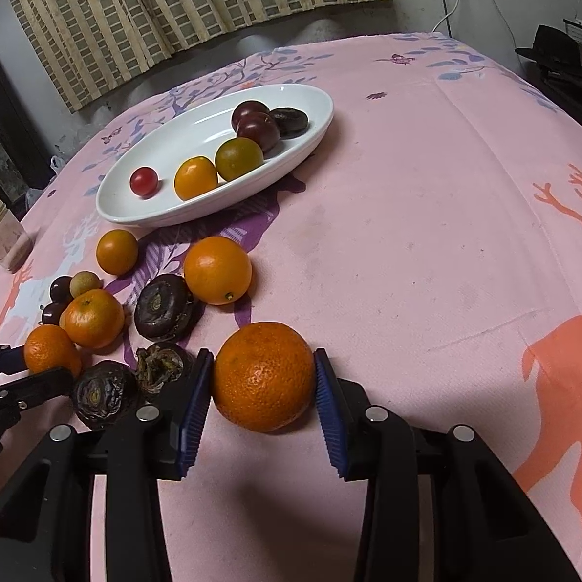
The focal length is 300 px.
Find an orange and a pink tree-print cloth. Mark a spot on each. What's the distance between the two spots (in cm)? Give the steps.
Orange: at (265, 368), depth ≈ 9.9 cm
Pink tree-print cloth: at (458, 242), depth ≈ 13.8 cm
Difference in the image plane ≈ 11.6 cm
Depth difference = 13.8 - 9.9 = 3.9 cm
Total distance = sqrt(difference in the image plane^2 + depth difference^2) = sqrt(11.6^2 + 3.9^2) = 12.2 cm
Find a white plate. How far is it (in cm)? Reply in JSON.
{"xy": [197, 132], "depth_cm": 34.9}
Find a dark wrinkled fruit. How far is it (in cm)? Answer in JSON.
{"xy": [105, 392], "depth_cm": 13.6}
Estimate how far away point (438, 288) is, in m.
0.129
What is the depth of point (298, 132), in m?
0.262
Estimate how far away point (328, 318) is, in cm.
14.5
